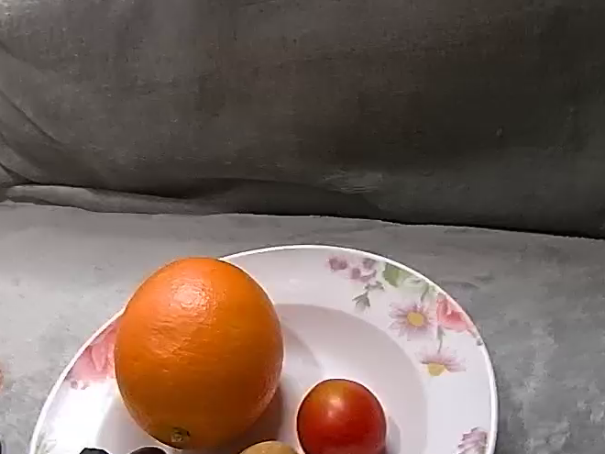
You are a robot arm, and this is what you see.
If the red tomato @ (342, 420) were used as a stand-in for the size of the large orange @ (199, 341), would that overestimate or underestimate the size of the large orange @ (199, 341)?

underestimate

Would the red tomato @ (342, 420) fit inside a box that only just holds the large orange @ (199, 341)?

yes

